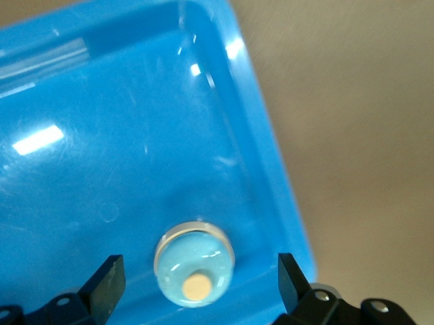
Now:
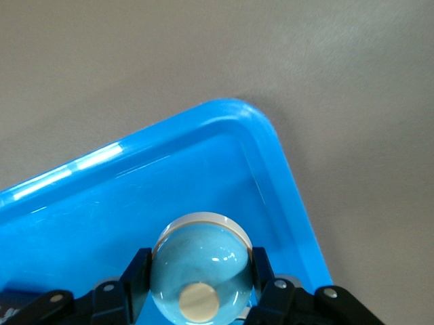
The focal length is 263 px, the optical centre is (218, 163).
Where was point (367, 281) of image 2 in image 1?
[319, 191]
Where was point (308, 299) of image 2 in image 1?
on the gripper
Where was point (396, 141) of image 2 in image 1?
[345, 50]
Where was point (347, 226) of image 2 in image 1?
[301, 135]
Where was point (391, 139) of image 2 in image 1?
[341, 48]
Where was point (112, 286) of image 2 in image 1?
on the gripper
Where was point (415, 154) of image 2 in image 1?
[361, 65]
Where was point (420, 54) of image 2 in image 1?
out of view
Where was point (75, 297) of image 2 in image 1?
on the gripper
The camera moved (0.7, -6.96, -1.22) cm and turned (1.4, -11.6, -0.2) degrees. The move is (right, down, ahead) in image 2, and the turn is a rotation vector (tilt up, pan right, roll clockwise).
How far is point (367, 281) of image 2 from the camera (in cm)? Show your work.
Match in image 1: (319, 191)
Lens distortion: small
Without the rotation = (319, 191) rotated by (-1.4, 11.6, 0.2) degrees = (387, 201)
Disparity in y = 201 - 281 = -80 px
Pixels from centre = 201 - 163 = 38 px
Depth = (focal length * move down - pixels from centre * move ahead) / disparity = (263 * (-6.96) - 38 * (-1.22)) / (-80) = (-1830.48 - (-46.36)) / (-80) = -1784.12 / (-80) = 22.3 cm
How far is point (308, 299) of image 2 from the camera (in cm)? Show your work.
Match in image 1: it moves with the camera, so can't triangulate
Depth by eye ~ 10.9 cm
